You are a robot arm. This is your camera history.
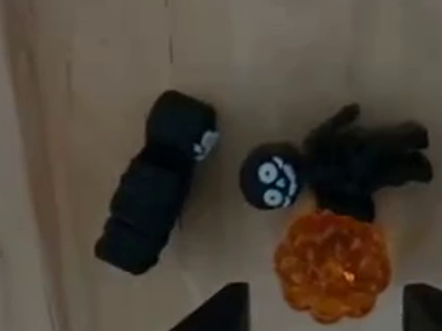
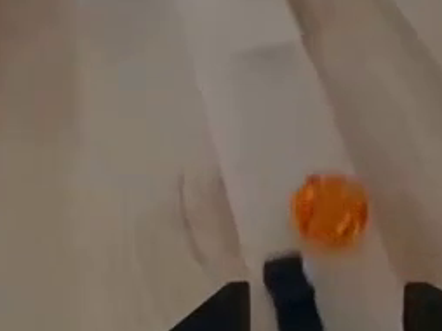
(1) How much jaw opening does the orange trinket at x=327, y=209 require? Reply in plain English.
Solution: A gripper closing on the orange trinket at x=327, y=209 needs an opening of about 24 mm.
